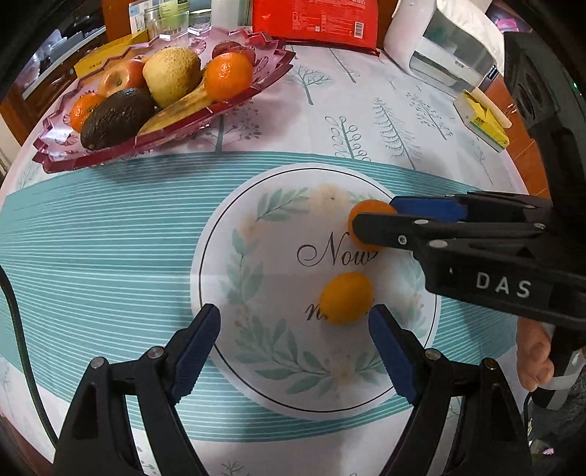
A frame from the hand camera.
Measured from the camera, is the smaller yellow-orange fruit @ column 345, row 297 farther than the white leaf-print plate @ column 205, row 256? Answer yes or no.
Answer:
No.
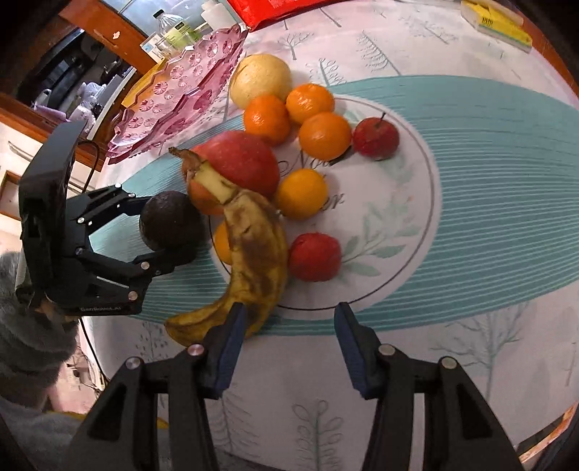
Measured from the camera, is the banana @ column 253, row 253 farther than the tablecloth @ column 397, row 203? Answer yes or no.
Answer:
No.
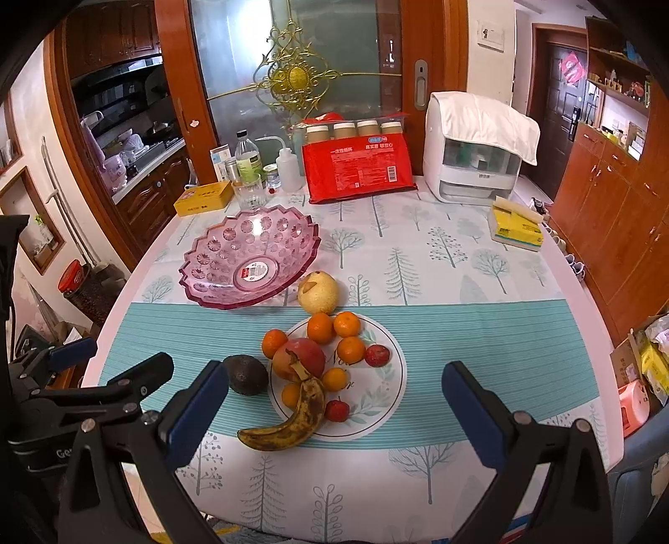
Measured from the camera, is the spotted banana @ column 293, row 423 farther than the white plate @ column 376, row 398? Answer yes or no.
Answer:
No.
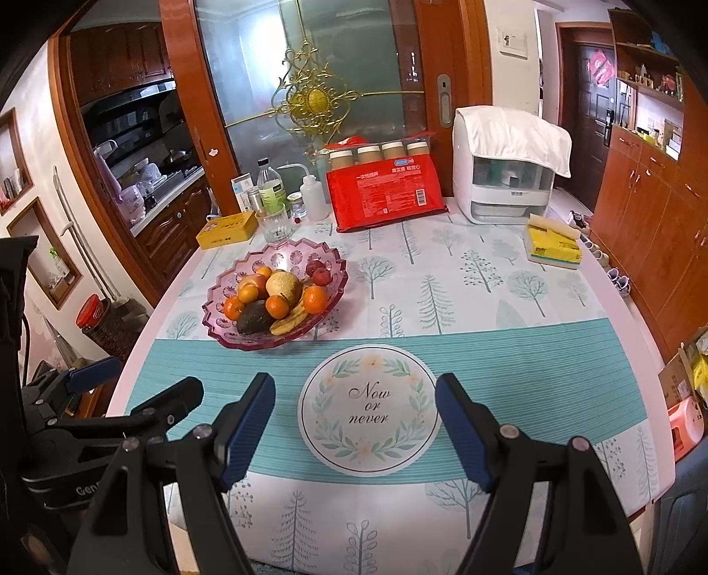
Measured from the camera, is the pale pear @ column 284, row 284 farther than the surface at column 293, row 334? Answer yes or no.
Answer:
Yes.
